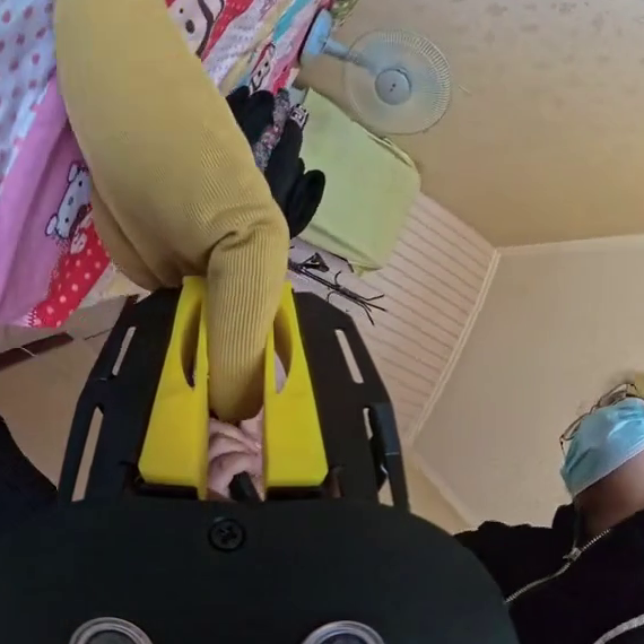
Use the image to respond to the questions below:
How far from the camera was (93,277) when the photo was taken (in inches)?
11.47

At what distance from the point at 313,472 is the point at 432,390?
10.463ft

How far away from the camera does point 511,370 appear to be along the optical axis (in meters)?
2.358

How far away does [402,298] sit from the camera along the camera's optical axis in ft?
8.817

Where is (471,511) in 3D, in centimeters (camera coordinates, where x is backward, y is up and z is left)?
(-211.3, -141.2, -119.3)

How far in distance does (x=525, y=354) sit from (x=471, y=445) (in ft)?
2.694

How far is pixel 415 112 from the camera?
1059 millimetres

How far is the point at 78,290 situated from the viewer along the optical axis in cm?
27.5

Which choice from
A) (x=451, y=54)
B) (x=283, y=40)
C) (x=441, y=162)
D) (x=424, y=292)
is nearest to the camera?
(x=283, y=40)

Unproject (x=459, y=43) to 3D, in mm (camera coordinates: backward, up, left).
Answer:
(-1041, 1184, -708)

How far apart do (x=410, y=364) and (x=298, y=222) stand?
235.7 centimetres

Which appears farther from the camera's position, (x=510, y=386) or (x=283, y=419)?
(x=510, y=386)

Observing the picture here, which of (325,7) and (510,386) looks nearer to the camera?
(325,7)

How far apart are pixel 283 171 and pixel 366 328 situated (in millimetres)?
2063

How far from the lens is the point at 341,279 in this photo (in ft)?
7.743

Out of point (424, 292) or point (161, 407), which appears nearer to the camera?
point (161, 407)

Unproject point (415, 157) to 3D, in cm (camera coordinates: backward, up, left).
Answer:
(-210.5, 114.6, -72.5)

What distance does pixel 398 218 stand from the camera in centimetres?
223.2

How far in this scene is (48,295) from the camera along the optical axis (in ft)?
0.761

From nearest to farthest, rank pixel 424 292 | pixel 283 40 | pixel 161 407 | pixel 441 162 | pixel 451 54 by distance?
pixel 161 407
pixel 283 40
pixel 451 54
pixel 441 162
pixel 424 292

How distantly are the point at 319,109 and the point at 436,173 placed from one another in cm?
99.7

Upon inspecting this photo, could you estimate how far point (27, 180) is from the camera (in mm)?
139

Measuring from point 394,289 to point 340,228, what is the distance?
33.31 inches
